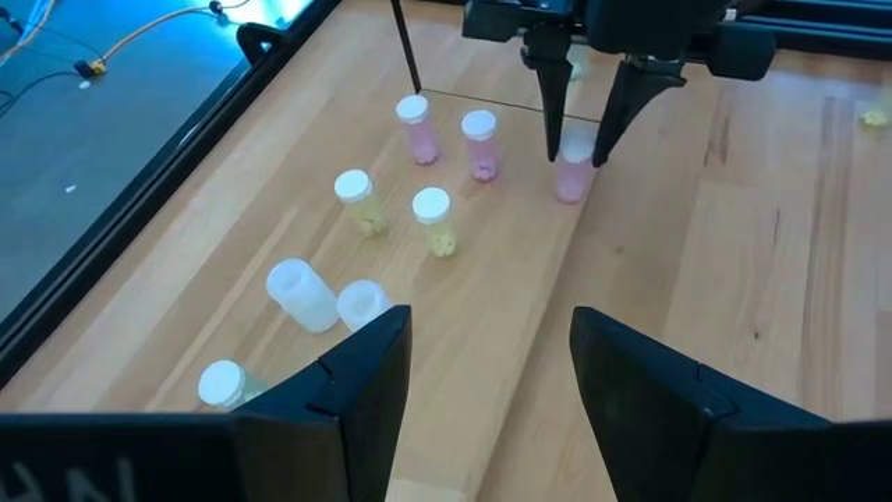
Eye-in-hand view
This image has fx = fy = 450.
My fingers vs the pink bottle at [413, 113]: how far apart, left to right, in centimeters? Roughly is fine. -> left: 4 centimeters
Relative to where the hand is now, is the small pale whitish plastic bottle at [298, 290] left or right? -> left
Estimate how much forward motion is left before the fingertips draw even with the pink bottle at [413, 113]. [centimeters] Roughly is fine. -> 29 centimeters
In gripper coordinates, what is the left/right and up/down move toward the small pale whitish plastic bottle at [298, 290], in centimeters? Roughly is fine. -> left: 11 centimeters, then down: 7 centimeters
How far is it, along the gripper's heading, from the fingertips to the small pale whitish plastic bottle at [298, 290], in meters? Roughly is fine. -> 0.18 meters
